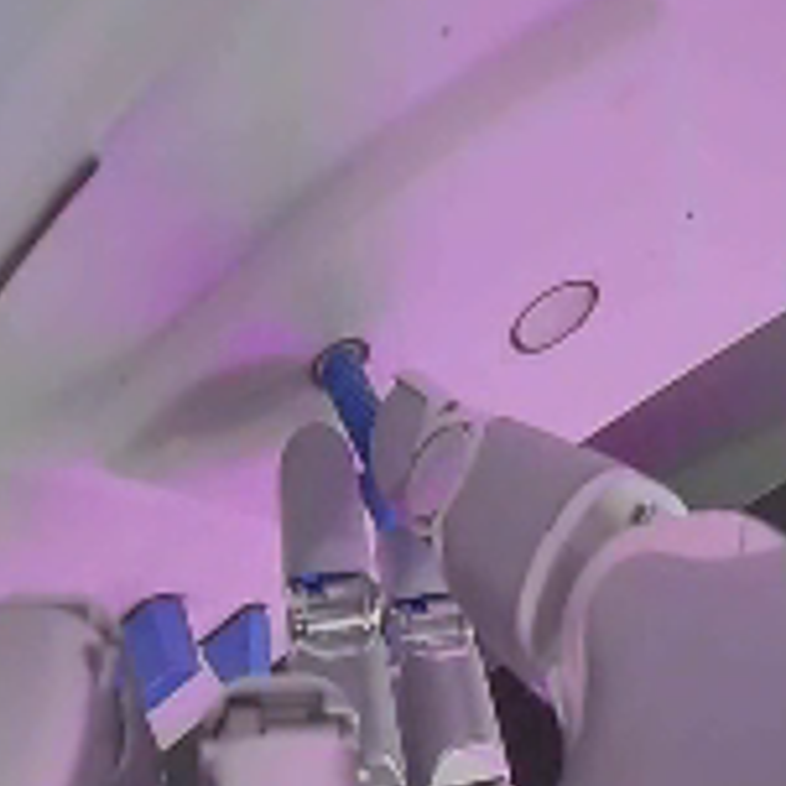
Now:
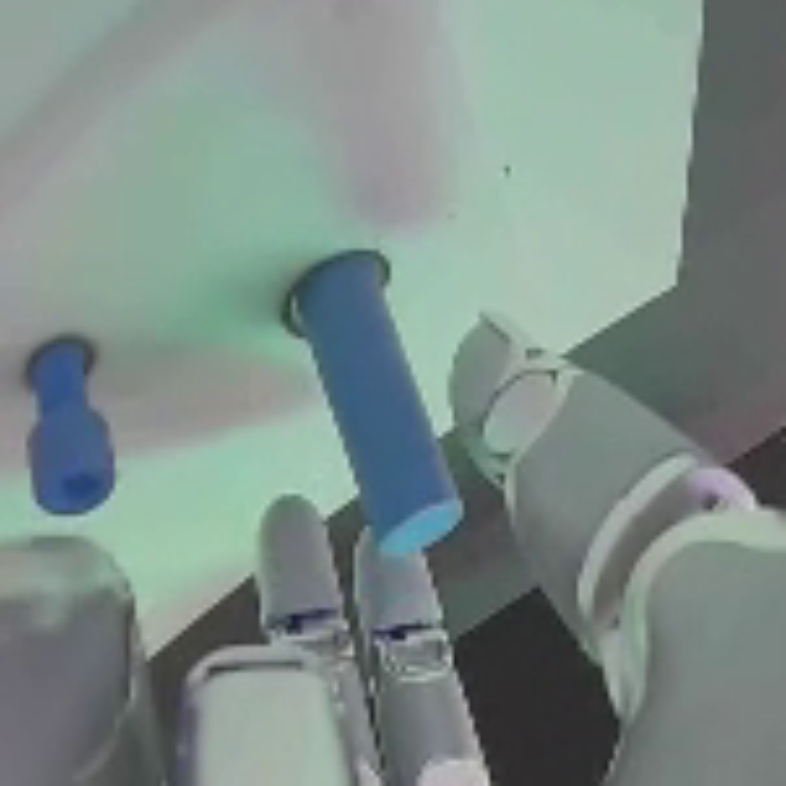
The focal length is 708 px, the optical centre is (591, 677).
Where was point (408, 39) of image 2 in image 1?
[641, 114]
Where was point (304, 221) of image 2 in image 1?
[548, 257]
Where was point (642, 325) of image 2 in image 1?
[761, 342]
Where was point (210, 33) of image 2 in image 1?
[509, 106]
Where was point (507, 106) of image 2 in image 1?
[698, 165]
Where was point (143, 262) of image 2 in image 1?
[417, 283]
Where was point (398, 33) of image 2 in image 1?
[635, 111]
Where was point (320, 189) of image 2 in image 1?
[556, 230]
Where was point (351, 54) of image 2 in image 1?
[600, 126]
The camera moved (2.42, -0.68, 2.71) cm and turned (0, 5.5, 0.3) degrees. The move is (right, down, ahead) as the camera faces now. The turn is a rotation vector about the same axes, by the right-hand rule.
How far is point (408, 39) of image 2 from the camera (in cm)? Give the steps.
Same point in image 1: (641, 114)
Lens distortion: too large to triangulate
Estimated depth ~ 8.5 cm
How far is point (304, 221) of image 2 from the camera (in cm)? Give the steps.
Same point in image 1: (548, 257)
Lens distortion: too large to triangulate
Estimated depth ~ 10.2 cm
